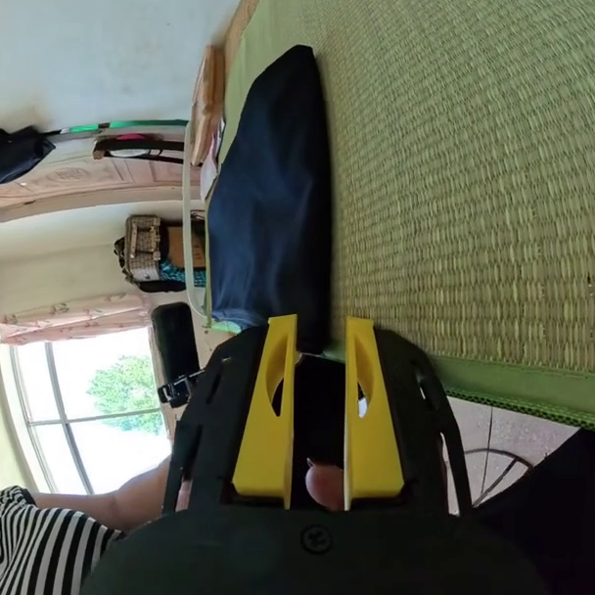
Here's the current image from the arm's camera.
What is the distance between the camera and the surface at (332, 249)?
(A) 16.2cm (B) 27.6cm
-> (B)
What is the distance between the camera and the surface at (484, 112)?
(A) 11.6cm (B) 20.0cm (C) 34.5cm
-> (A)
What is the distance between the camera and the surface at (532, 270)?
(A) 15.8cm (B) 6.4cm (C) 10.1cm
-> (C)
What is the distance between the camera and the surface at (457, 350)?
(A) 9.8cm (B) 14.1cm
-> (B)
What is the distance between the camera and the surface at (229, 468)?
(A) 6.0cm (B) 10.7cm (C) 3.4cm
-> (A)
What is the distance between the camera and the surface at (163, 209)?
(A) 154.0cm (B) 265.4cm
-> (B)
What depth would a depth sensor at the camera report for the surface at (392, 268)?
(A) 19.6cm (B) 11.3cm
-> (A)
